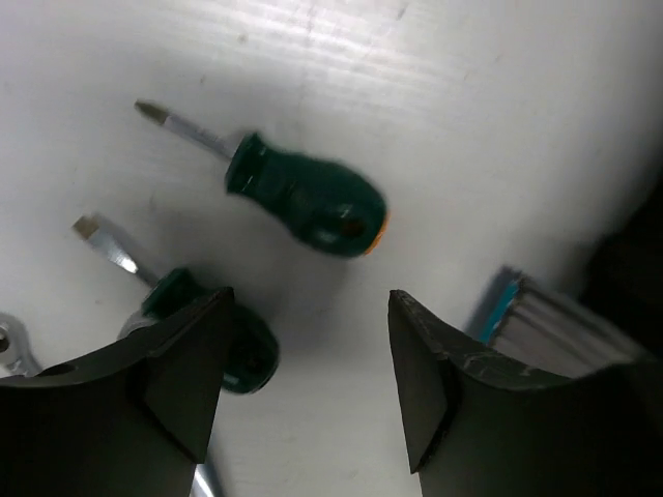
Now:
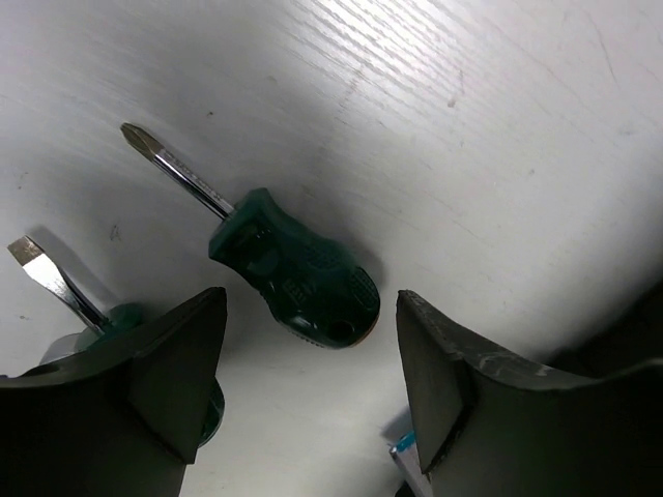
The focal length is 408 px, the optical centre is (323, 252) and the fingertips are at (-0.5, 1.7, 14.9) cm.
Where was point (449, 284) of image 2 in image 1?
[456, 187]
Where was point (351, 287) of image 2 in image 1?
[354, 194]
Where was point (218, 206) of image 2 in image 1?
[223, 153]
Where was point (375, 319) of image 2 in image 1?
[386, 221]
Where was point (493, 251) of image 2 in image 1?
[488, 146]
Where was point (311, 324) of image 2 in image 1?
[329, 234]
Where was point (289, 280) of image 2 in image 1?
[297, 201]
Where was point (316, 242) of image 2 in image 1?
[314, 164]
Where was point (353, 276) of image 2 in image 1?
[355, 187]
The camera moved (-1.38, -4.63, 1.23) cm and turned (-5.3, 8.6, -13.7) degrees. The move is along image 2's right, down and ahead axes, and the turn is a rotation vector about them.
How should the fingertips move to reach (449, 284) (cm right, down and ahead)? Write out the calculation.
Match in image 1: (456, 187)
Lens distortion: small
With the camera's turn undone = (456, 187) rotated by (5.3, -8.6, 13.7) degrees = (409, 177)
Disparity in y = 177 - 284 = -107 px
Pixels from centre = 177 - 252 = -75 px
Depth = (focal length * move down - pixels from centre * move ahead) / disparity = (408 * (-4.63) - (-75) * 1.23) / (-107) = (-1889.04 - (-92.25)) / (-107) = -1796.79 / (-107) = 16.8 cm
Right of the camera = (x - centre x) * depth / focal length = (449 - 323) * 16.8 / 408 = 5.2 cm
Down from the camera = (y - centre y) * depth / focal length = (284 - 252) * 16.8 / 408 = 1.3 cm
From the fingertips = (right, down, depth) - fingertips = (5.2, 1.3, 16.8) - (-0.5, 1.7, 14.9) = (5.7, -0.4, 1.9) cm
If I closed now, would that point be between the fingertips? no
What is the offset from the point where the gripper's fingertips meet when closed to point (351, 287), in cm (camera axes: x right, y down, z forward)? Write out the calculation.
Match in image 1: (354, 194)
Lens distortion: small
With the camera's turn undone = (354, 194) rotated by (5.3, -8.6, 13.7) degrees = (311, 157)
Disparity in y = 157 - 287 = -130 px
Pixels from centre = 157 - 252 = -95 px
Depth = (focal length * move down - pixels from centre * move ahead) / disparity = (408 * (-4.63) - (-95) * 1.23) / (-130) = (-1889.04 - (-116.85)) / (-130) = -1772.19 / (-130) = 13.6 cm
Right of the camera = (x - centre x) * depth / focal length = (351 - 323) * 13.6 / 408 = 0.9 cm
Down from the camera = (y - centre y) * depth / focal length = (287 - 252) * 13.6 / 408 = 1.2 cm
From the fingertips = (right, down, depth) - fingertips = (0.9, 1.2, 13.6) - (-0.5, 1.7, 14.9) = (1.4, -0.5, -1.3) cm
If I closed now, would that point be between the fingertips? maybe
